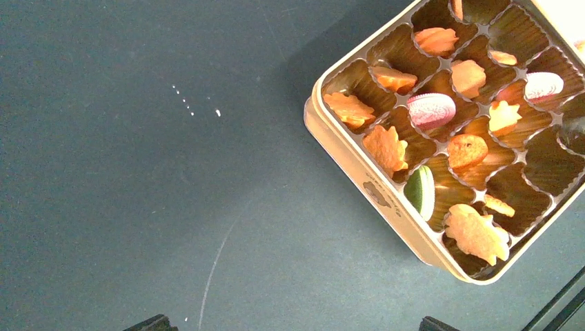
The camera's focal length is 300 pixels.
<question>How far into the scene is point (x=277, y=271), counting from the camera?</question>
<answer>239 millimetres</answer>
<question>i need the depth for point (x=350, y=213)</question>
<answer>249 millimetres</answer>
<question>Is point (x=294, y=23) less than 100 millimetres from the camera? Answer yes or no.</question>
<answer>no</answer>
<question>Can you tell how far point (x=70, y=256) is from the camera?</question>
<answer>223 millimetres</answer>
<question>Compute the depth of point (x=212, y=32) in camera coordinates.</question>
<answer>248 millimetres</answer>
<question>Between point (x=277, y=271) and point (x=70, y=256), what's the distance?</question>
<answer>157 millimetres</answer>
